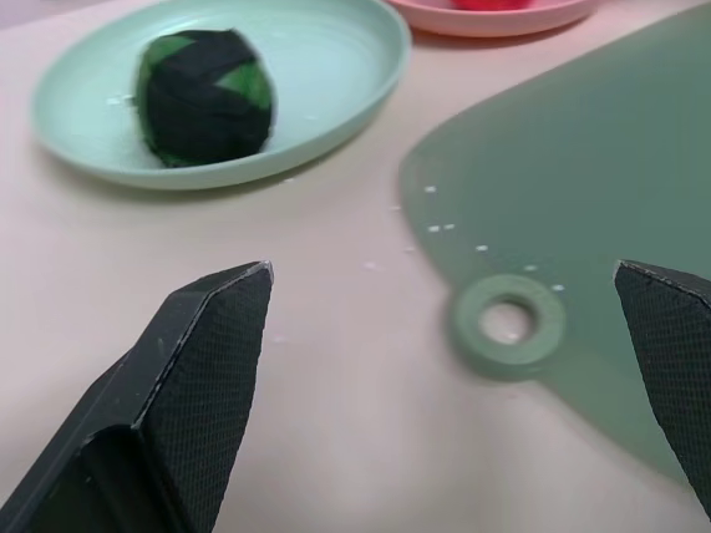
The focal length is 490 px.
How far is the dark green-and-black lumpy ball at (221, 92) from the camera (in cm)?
21.6
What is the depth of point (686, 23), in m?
0.295
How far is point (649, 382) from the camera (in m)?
0.089
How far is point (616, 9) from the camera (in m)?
0.315
